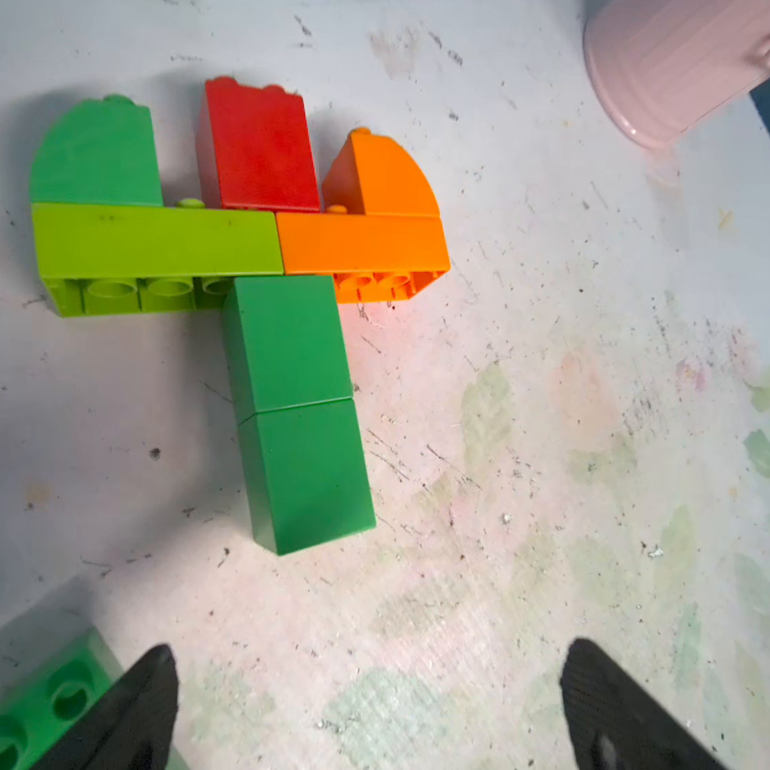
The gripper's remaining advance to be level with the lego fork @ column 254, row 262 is 7.6 cm.
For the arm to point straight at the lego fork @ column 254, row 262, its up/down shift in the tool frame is 5.6 cm up.
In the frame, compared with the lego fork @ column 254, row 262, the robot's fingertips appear lower.
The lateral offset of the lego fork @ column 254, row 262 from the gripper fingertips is 3.5 cm left.
